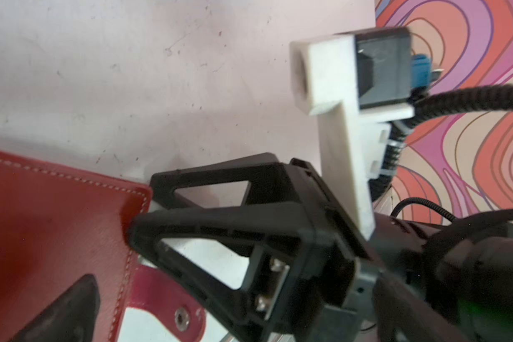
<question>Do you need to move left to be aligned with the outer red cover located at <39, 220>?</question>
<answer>yes</answer>
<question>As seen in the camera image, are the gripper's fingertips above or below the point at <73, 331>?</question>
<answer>above</answer>
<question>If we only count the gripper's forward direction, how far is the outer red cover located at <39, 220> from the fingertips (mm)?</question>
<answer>21 millimeters</answer>
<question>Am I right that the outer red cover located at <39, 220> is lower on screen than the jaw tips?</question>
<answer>no</answer>
